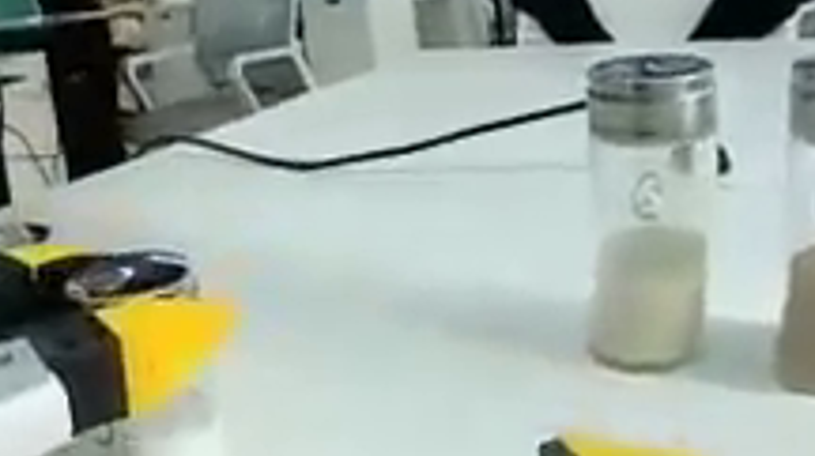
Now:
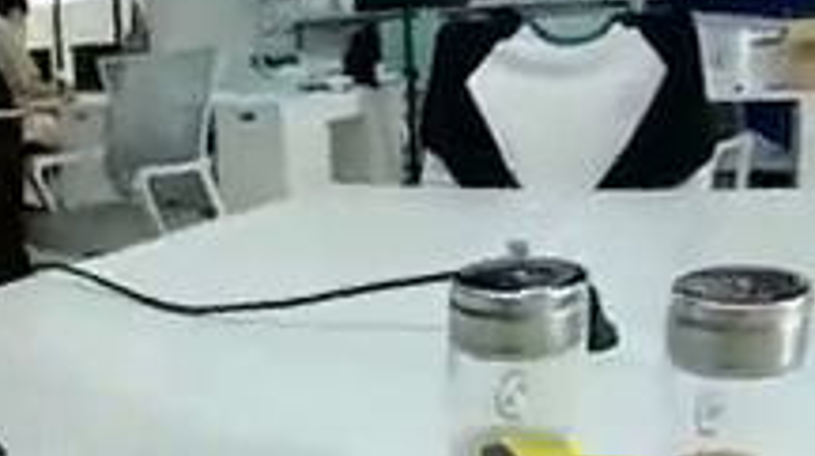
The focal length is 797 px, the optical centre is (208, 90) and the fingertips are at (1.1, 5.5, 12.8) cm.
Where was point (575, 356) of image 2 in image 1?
[705, 151]
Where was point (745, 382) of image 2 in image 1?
out of view
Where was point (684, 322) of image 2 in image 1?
[807, 96]
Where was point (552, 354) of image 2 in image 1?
[685, 142]
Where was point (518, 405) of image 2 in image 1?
[655, 205]
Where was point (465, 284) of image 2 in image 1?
[597, 75]
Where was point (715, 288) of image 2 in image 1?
out of view
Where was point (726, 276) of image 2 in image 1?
out of view
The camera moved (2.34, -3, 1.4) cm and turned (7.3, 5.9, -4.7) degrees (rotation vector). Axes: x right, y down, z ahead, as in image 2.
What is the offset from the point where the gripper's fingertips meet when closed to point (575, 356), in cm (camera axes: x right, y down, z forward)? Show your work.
Same point in image 1: (705, 151)
Lens distortion: too large to triangulate
Depth by eye ≈ 25.6 cm
Right of the camera ≈ 13.3 cm
Down from the camera ≈ 9.7 cm
Offset = (right, down, depth) - fingertips = (13.3, 9.7, 25.6) - (1.1, 5.5, 12.8) = (12.2, 4.2, 12.8) cm
Is that point where the fingertips would close? no
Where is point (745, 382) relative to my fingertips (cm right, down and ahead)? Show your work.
Same point in image 1: out of view, so can't triangulate
Depth by eye ≈ 20.0 cm
Right of the camera ≈ 17.2 cm
Down from the camera ≈ 9.4 cm
Offset = (right, down, depth) - fingertips = (17.2, 9.4, 20.0) - (1.1, 5.5, 12.8) = (16.1, 3.9, 7.2) cm
Is that point where the fingertips would close? no
